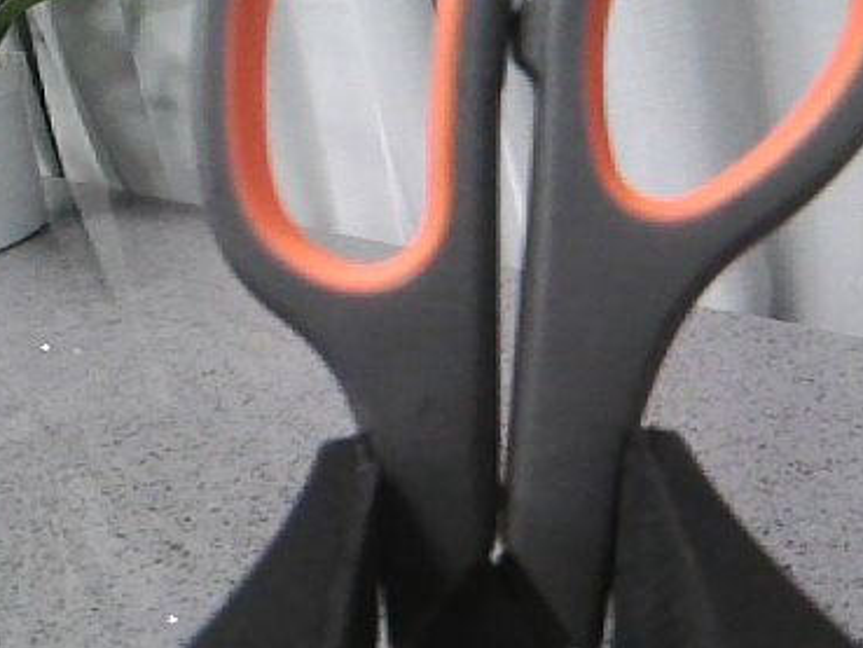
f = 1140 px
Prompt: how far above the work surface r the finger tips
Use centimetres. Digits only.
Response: 14.7

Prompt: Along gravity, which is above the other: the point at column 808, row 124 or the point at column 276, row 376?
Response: point at column 808, row 124

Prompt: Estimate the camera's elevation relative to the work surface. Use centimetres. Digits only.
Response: 21.1

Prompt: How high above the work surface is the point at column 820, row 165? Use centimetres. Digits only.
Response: 18.0

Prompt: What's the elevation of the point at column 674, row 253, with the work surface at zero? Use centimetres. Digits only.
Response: 17.5

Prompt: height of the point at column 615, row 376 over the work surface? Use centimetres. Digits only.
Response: 16.6

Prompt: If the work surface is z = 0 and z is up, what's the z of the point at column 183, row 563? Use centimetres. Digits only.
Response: 0.0

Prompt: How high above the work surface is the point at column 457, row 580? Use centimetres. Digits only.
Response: 15.0

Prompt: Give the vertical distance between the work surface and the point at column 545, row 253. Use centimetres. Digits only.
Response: 17.7

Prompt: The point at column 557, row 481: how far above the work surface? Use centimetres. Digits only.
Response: 15.7

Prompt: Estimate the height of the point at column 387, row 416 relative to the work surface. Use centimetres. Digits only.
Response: 16.5

